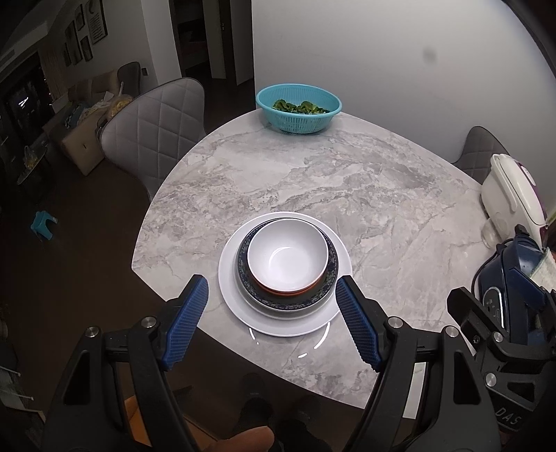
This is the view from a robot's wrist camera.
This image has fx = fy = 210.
Prompt: Which would the camera see as farther away: the white bowl at (287, 256) or the grey marble table at (348, 181)? Tell me briefly.
Response: The grey marble table is more distant.

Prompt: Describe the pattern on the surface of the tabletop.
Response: The tabletop has a pale, marble-like pattern with soft grey veining.

Prompt: Between the dark patterned plate at (320, 296) and the grey quilted chair at (156, 132), which is at greater depth? Tell me briefly.
Response: The grey quilted chair is the more distant one.

Prompt: 0.17 m wide hole, the white bowl at (287, 256) pass or not
(Y/N)
Response: Y

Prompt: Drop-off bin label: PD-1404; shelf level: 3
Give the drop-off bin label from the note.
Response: PD-1404

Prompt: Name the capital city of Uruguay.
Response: Montevideo

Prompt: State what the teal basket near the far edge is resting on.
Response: The teal basket is resting on the table.

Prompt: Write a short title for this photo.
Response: Stacked tableware on a dining table

